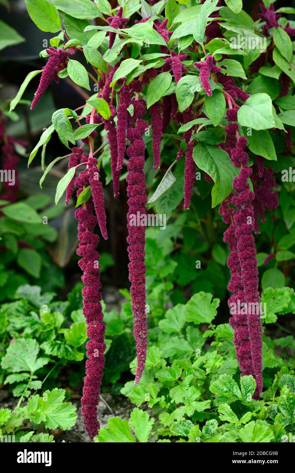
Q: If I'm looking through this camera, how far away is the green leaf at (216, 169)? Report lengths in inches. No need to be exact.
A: 45 inches
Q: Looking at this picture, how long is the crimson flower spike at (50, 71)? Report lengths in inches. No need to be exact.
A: 4 inches
